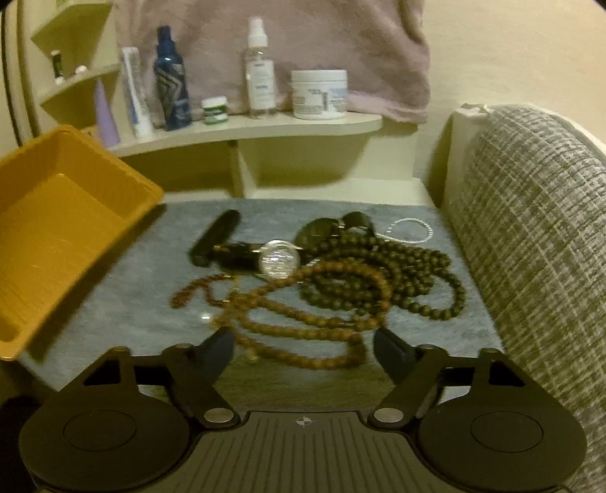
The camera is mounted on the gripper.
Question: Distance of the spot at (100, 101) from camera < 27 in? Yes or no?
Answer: yes

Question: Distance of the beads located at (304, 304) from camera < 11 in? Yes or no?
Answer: yes

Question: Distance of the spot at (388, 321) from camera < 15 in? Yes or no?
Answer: yes

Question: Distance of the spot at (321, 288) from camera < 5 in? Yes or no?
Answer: no

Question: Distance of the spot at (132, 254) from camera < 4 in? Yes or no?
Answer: no

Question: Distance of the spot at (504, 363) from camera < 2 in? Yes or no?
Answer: no

